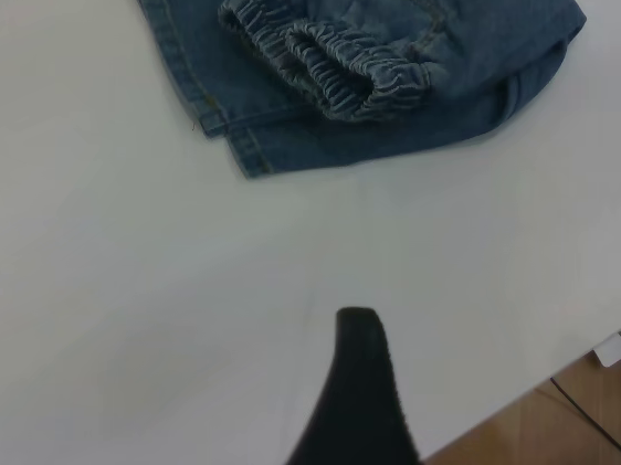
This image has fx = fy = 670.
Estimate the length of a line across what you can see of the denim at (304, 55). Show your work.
True span ~ 30.4 cm
Edges: (162, 55), (564, 55)
Span in pixels = 564 - 162 = 402 px
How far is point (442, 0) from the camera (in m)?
0.500
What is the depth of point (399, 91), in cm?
43.0
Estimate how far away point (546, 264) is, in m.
0.456
